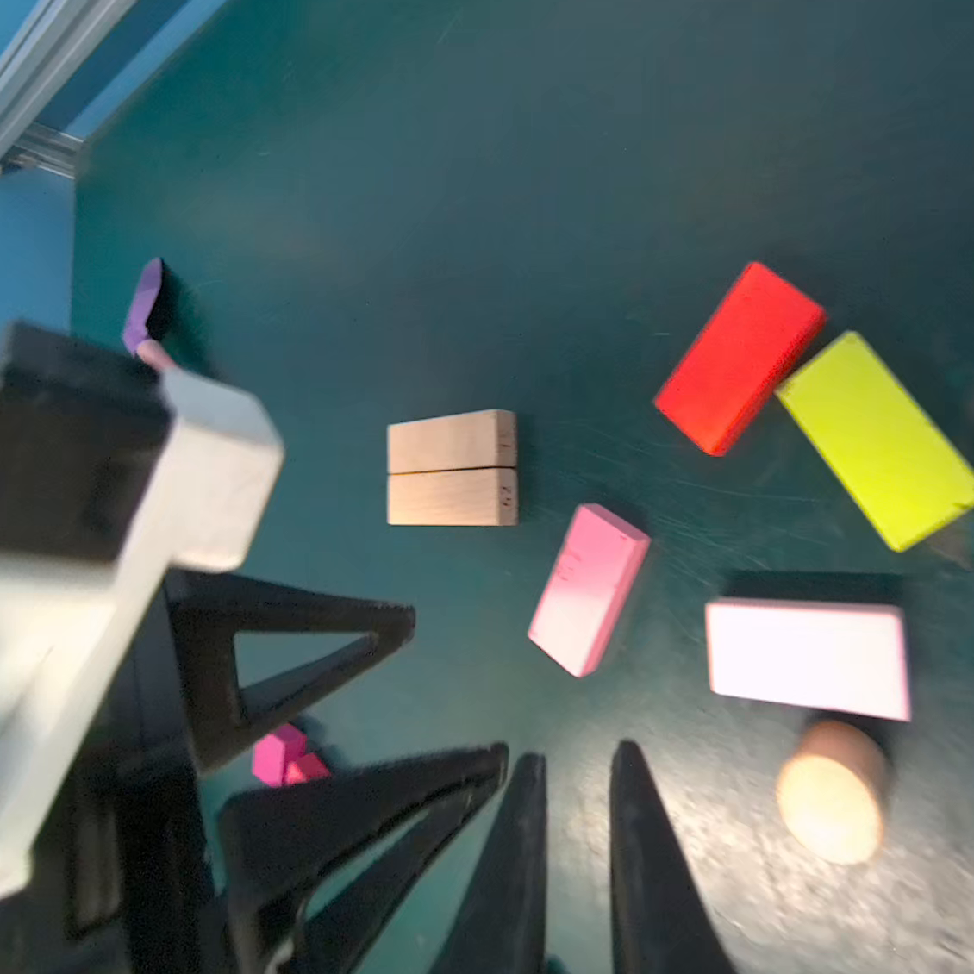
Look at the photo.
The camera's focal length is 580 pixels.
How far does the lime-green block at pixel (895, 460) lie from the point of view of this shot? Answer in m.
~0.177 m
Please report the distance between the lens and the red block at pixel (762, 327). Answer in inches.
~7.9 in
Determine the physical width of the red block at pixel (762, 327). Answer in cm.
~3.2 cm
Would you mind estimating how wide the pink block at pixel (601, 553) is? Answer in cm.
~3.2 cm
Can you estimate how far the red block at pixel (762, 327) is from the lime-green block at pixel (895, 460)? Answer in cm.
~5.8 cm
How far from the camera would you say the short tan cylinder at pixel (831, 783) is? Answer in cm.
~16.9 cm
